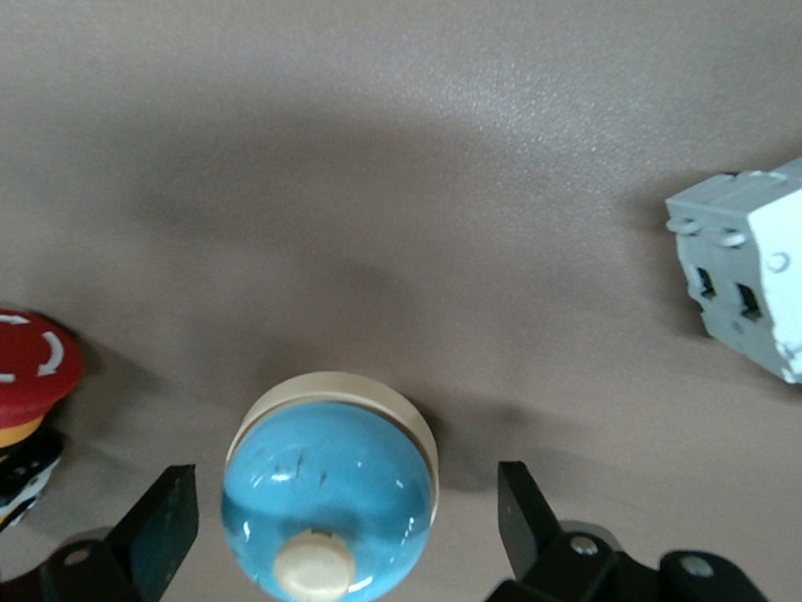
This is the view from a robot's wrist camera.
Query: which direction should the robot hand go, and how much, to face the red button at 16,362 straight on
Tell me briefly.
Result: 8.5 centimetres to the left and 4.3 centimetres up, then it's aligned.
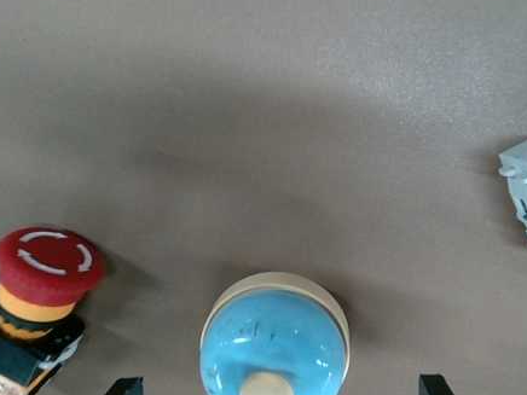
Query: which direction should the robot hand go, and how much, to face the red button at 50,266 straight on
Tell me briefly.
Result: 8.8 centimetres to the left and 3.9 centimetres up, then it's aligned.
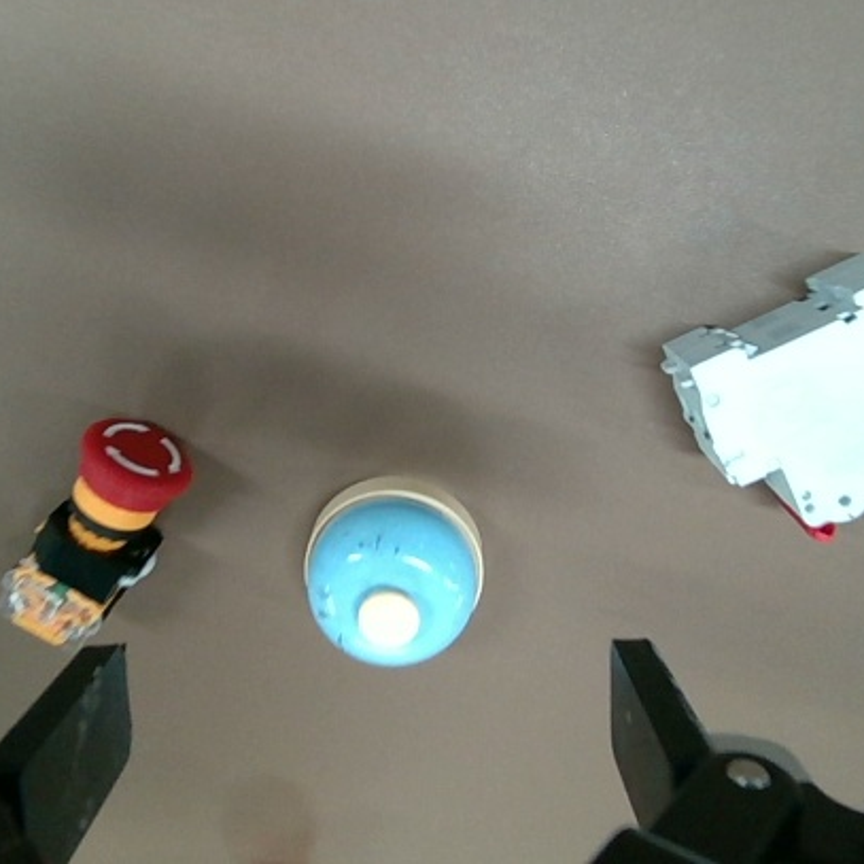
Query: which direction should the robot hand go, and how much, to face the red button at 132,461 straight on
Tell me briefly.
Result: 8.3 centimetres to the left and 1.4 centimetres up, then it's aligned.
